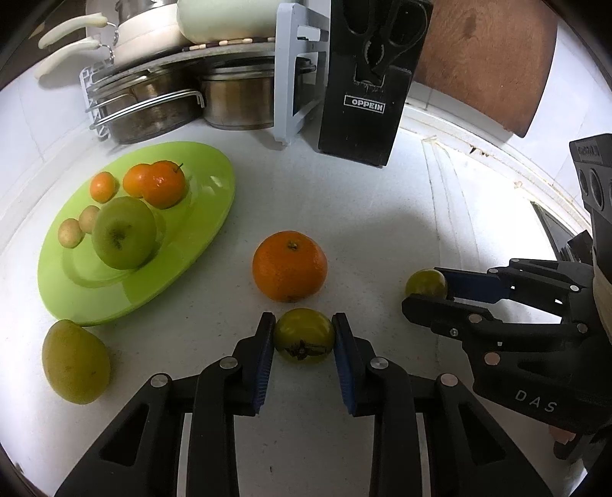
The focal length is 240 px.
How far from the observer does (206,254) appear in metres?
0.159

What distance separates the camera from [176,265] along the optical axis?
13.2 centimetres

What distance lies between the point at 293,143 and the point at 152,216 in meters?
0.193

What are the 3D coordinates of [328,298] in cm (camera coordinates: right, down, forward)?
(1.6, 2.5, 14.7)

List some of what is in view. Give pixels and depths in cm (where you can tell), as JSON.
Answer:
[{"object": "white speckled stone tabletop", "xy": [344, 199], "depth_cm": 20.6}, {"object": "lime-green oval plastic plate", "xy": [199, 214], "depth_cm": 16.4}, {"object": "dark calyx", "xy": [301, 350], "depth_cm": 10.1}, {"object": "yellow-green pear-shaped fruit", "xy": [77, 363]}, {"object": "large orange", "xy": [290, 266], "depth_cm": 12.1}, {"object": "black knife block marked OPPEIN", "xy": [363, 96], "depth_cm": 19.1}]

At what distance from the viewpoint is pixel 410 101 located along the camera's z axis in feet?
1.029

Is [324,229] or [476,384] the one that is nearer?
[476,384]

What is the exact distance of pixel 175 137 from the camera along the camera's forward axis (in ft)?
0.910

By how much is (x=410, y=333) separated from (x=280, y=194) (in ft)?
0.506

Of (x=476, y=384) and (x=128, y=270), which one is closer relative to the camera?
(x=476, y=384)

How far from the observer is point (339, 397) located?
0.111m

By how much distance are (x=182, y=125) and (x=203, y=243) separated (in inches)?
11.46

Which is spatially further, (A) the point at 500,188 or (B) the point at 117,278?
(A) the point at 500,188

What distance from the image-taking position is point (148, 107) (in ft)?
0.702

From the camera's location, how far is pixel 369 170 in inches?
9.46

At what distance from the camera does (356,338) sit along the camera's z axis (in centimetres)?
9.7

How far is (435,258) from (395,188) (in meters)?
0.090

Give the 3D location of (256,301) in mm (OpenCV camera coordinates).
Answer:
(-29, 26, 142)
